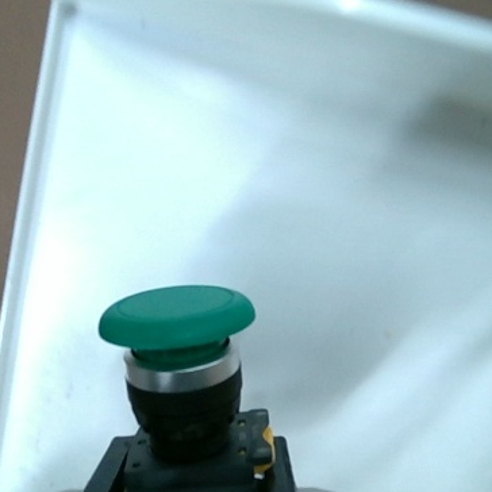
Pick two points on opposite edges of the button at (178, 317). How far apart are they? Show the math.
Real size: about 3.9 cm
Endpoints: (99, 325), (254, 311)
Apparent size = sqrt((254 - 99)^2 + (325 - 311)^2) = 156 px
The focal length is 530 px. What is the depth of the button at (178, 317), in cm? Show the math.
Distance from the camera = focal length * real size / apparent size = 530 * 3.9 / 156 = 13.2 cm
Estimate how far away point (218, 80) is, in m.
0.215
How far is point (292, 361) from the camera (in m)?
0.237
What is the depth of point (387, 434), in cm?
24.0
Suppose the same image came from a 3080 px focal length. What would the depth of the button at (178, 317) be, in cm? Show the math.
Distance from the camera = focal length * real size / apparent size = 3080 * 3.9 / 156 = 77.0 cm
